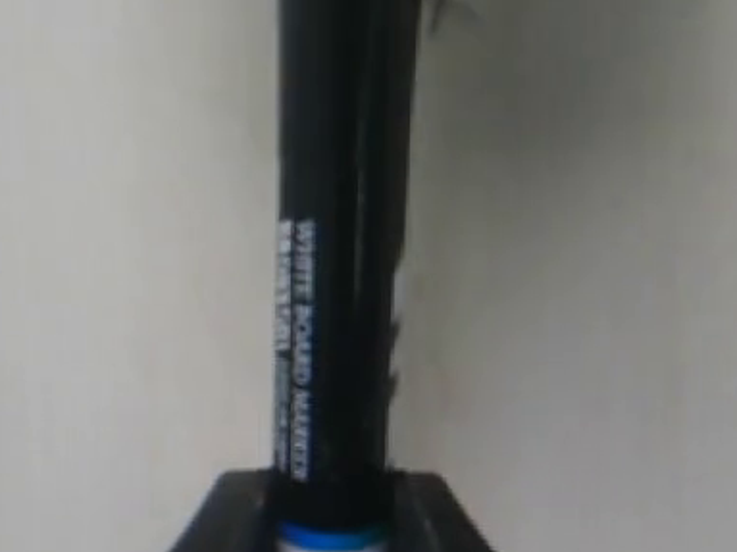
Is there a marker in view? Write 1 for yes and 0 for no.
Answer: 1
How long would a straight line from point (422,341) to point (430,6) be, in mm?
Answer: Approximately 47 millimeters.
